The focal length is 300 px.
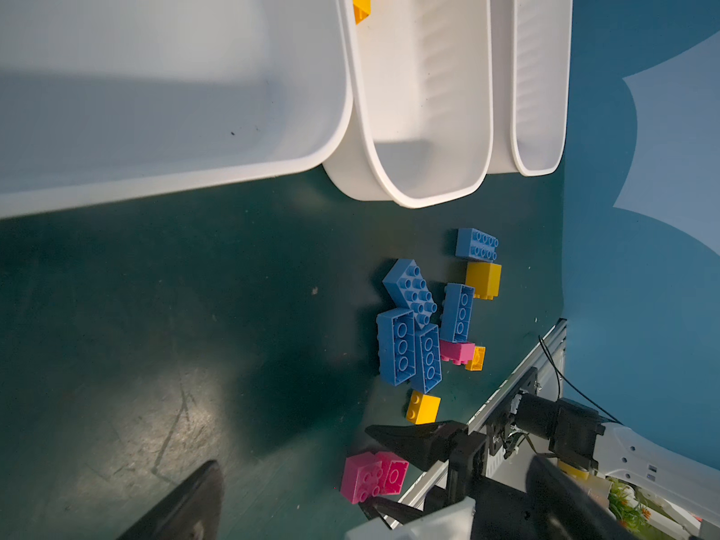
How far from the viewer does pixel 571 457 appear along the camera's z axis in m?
0.425

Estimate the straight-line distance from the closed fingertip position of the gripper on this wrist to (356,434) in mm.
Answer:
213

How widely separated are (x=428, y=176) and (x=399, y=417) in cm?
23.7

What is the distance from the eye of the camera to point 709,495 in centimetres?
30.3

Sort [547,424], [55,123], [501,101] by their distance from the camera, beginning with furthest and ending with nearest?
1. [547,424]
2. [501,101]
3. [55,123]

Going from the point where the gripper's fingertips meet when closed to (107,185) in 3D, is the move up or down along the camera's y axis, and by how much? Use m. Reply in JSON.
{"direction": "up", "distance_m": 0.083}

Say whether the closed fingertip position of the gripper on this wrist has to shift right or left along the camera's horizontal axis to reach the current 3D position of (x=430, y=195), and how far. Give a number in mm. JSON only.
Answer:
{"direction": "right", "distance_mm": 48}

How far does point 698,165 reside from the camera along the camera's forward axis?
19.23 inches

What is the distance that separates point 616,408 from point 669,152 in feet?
1.683

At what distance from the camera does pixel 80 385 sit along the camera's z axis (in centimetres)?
15.5

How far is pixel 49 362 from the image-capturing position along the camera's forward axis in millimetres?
147

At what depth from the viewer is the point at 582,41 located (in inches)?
21.84

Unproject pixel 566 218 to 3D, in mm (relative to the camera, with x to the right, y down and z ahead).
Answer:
(443, -102, 634)

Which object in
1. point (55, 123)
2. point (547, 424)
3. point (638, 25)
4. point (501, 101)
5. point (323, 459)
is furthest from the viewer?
point (638, 25)

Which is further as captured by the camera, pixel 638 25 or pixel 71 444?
pixel 638 25

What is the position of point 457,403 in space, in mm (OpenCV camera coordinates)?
(138, 176, 408)

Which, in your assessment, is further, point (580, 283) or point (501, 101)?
point (580, 283)

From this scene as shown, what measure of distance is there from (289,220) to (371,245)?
8.2cm

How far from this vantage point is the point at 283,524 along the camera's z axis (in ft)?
0.779

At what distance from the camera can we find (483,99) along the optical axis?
26.5cm

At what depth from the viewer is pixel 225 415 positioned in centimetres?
20.1

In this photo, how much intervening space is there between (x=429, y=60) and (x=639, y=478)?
0.522 metres

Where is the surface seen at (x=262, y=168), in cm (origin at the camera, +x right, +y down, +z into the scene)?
(-4.3, -4.1, 14.0)

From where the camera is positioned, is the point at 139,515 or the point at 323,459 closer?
the point at 139,515

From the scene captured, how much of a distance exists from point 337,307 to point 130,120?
0.549ft

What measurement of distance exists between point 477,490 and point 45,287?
29.0 cm

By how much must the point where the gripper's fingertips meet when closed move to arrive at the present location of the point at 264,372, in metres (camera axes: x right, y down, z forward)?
(-0.072, 0.013, 0.128)
